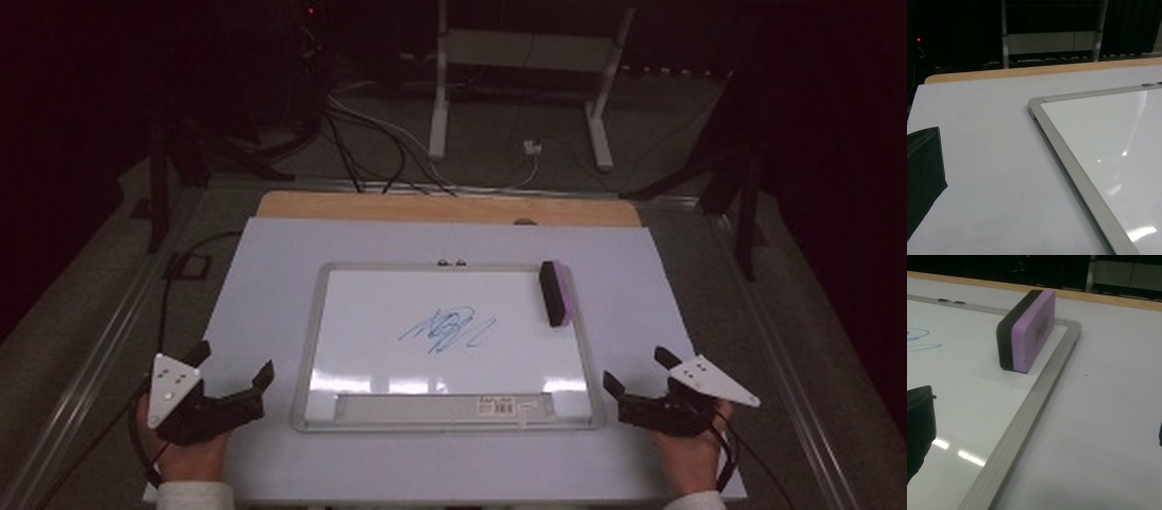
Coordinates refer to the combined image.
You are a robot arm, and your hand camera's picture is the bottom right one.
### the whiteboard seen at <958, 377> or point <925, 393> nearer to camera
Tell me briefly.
Checking the whiteboard seen at <958, 377> against point <925, 393>, the one with less depth is point <925, 393>.

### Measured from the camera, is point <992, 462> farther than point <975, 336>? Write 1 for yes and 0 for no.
0

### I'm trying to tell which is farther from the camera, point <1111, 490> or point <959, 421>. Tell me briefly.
Between point <1111, 490> and point <959, 421>, the greater distance from the camera belongs to point <959, 421>.

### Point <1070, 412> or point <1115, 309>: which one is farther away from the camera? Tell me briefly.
Seen from the camera, of point <1070, 412> and point <1115, 309> the further one is point <1115, 309>.

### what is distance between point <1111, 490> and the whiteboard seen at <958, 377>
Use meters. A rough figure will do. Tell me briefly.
Between point <1111, 490> and the whiteboard seen at <958, 377>, the distance is 0.17m.

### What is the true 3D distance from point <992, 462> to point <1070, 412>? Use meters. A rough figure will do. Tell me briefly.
The real-world distance between point <992, 462> and point <1070, 412> is approximately 0.08m.

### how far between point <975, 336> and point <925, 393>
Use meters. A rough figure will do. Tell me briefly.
The distance of point <975, 336> from point <925, 393> is about 0.23m.

